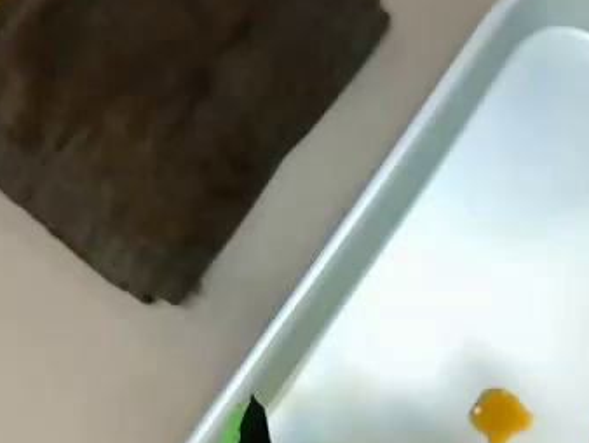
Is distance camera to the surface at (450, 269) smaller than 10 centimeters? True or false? False.
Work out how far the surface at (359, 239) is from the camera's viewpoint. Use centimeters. Around 23.1 centimeters.
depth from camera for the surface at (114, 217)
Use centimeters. Its depth is about 24.5 centimeters.
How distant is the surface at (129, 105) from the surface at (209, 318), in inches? Looks like 3.6 inches.
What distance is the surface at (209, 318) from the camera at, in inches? Looks like 9.7 inches.
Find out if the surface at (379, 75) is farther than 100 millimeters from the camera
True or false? True.
